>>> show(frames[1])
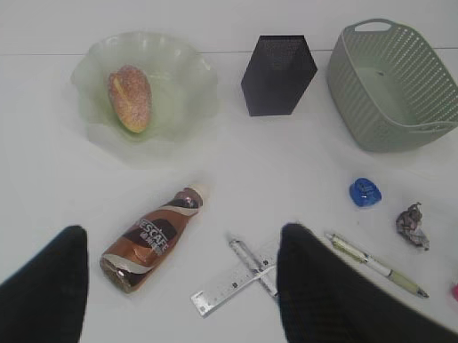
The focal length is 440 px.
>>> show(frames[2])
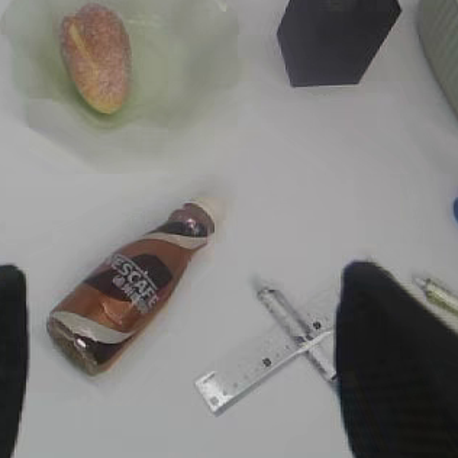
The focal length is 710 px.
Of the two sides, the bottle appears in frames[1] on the left.
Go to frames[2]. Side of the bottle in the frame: left.
